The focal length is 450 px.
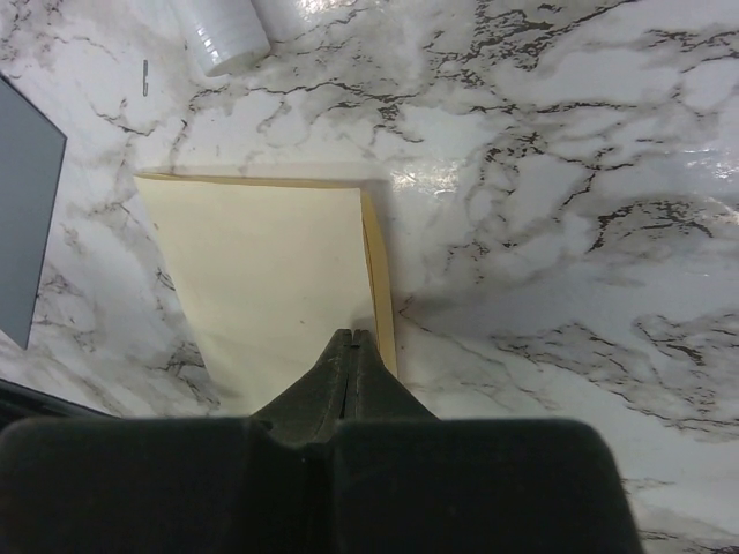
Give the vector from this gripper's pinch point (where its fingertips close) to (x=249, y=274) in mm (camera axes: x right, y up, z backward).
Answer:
(-41, 22, -24)

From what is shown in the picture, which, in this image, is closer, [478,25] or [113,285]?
[478,25]

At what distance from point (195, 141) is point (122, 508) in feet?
0.487

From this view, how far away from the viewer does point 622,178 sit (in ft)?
0.350

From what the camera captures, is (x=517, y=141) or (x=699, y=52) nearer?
(x=699, y=52)

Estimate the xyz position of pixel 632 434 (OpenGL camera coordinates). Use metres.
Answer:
(0.082, -0.049, -0.142)

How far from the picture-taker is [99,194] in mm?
196

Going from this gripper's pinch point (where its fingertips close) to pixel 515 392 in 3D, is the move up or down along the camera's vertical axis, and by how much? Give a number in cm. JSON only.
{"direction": "down", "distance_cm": 1.9}

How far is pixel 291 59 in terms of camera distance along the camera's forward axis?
127 millimetres

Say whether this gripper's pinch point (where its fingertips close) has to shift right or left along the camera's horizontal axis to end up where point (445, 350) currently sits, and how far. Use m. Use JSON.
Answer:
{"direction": "right", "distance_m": 0.031}

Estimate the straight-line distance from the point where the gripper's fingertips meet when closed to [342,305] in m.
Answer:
0.013

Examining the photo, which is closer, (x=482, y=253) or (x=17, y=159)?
(x=482, y=253)

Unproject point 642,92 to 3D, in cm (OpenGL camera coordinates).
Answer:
(5.8, 4.0, -9.7)

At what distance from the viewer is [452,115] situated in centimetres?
11.6

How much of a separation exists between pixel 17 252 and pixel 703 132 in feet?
1.031

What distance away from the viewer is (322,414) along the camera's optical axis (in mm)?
81

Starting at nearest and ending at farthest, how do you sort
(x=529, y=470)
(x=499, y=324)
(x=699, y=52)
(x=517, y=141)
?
(x=529, y=470), (x=699, y=52), (x=517, y=141), (x=499, y=324)

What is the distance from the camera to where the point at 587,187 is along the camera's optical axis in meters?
0.111

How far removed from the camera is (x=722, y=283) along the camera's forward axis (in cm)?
10.9

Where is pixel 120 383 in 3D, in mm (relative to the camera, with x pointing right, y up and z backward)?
(-160, -66, -286)

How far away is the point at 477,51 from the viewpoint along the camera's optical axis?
10.6 centimetres

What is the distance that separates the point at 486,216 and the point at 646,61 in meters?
0.050

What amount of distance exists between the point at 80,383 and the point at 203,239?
0.217m

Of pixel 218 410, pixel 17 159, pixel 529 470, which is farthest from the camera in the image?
pixel 218 410

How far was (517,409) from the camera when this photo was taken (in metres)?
0.156

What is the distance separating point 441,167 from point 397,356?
0.074 meters

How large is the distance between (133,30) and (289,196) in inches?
2.94
